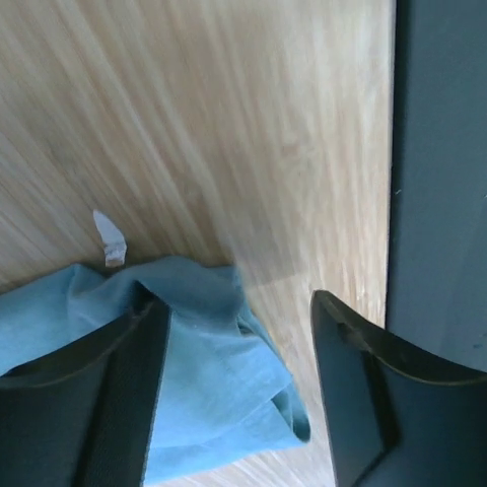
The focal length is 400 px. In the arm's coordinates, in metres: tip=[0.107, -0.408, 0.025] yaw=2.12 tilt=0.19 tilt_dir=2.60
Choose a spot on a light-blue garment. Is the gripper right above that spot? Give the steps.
Light-blue garment: pixel (229, 405)
Where the gripper would land: (243, 292)
Error right in the image ≈ -0.008 m
Error up in the image ≈ -0.081 m
Image right, in the arm's axes = (cos(yaw), sin(yaw)) = (cos(2.12), sin(2.12)) = (-0.522, 0.853)
Image up, in the arm's axes = (-sin(yaw), cos(yaw)) = (-0.853, -0.522)
Move = error right * image right + error up * image up = -0.008 * (-0.522, 0.853) + (-0.081) * (-0.853, -0.522) = (0.073, 0.035) m
Target = tip + move = (0.107, -0.408) + (0.073, 0.035) = (0.180, -0.373) m
Length of the move = sqrt(0.073^2 + 0.035^2) = 0.081 m
Lined up (within 0.02 m)? 0.081 >= 0.02, so no
